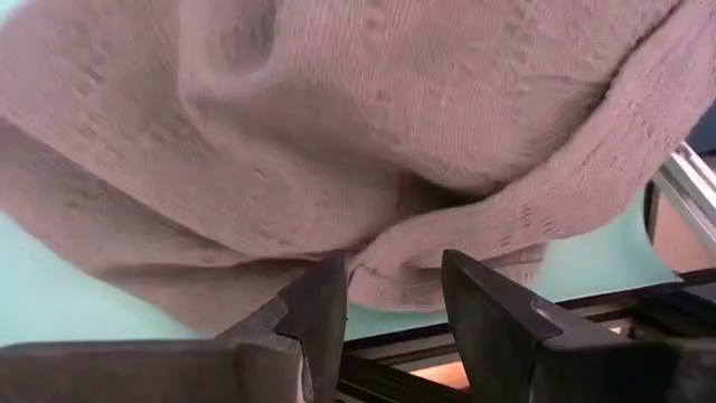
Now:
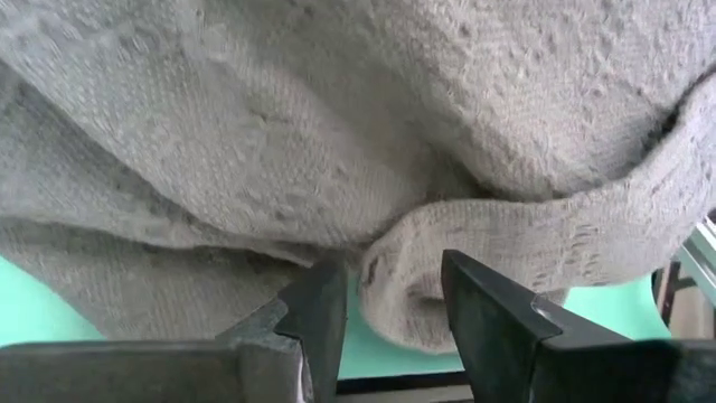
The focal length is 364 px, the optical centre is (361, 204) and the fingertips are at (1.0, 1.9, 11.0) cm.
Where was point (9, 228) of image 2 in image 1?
[118, 270]
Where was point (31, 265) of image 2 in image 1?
[136, 290]
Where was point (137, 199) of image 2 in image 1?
[190, 240]
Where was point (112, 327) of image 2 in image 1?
[193, 323]
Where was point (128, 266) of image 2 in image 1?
[197, 282]
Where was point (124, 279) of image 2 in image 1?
[196, 289]
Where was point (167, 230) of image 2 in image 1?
[214, 257]
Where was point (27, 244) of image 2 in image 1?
[130, 278]
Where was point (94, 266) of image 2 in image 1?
[176, 285]
